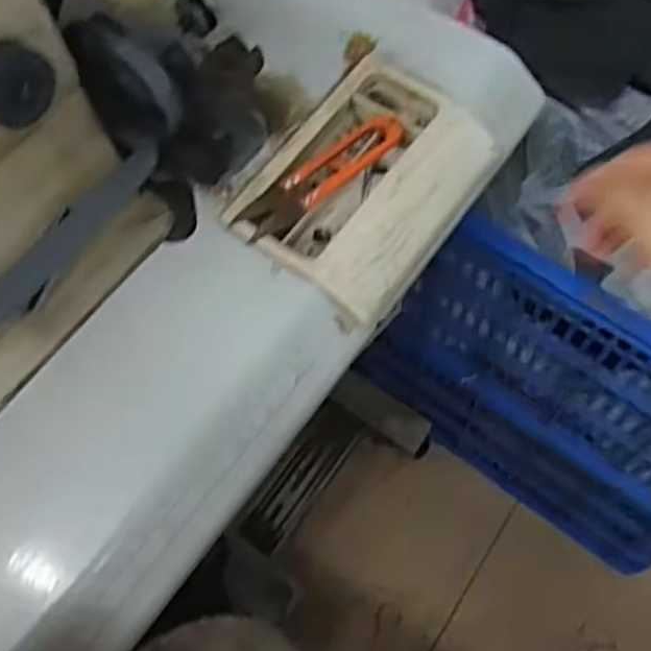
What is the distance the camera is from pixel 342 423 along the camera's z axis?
1.043 meters

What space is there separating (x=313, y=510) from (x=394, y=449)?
14.2 cm

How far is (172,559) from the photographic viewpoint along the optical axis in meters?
0.373

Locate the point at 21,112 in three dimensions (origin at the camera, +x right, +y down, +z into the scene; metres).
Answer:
(-0.126, -0.088, 0.306)

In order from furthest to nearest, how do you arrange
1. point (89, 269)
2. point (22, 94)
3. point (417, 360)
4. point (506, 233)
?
1. point (417, 360)
2. point (506, 233)
3. point (89, 269)
4. point (22, 94)

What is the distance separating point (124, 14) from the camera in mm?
491

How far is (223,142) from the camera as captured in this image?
1.442ft

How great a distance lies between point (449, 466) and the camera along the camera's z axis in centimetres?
104.6

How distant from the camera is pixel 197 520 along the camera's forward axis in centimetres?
37.9

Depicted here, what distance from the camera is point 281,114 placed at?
449 millimetres

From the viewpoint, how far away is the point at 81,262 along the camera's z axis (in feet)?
1.368

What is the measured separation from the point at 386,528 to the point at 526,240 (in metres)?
0.573

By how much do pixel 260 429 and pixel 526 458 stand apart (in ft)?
1.955

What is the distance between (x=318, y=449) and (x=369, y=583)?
0.188 metres

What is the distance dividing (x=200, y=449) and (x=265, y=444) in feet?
0.111

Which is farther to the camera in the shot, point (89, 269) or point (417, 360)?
point (417, 360)

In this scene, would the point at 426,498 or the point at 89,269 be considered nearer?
the point at 89,269

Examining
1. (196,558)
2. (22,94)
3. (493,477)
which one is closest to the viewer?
(22,94)

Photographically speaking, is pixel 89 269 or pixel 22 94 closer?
pixel 22 94

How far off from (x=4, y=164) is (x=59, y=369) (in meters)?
0.113

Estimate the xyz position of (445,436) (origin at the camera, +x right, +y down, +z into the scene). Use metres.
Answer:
(0.170, 0.156, 1.051)

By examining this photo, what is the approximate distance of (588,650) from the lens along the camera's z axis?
0.969m

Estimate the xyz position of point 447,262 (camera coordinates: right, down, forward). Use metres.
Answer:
(0.111, -0.058, 0.676)
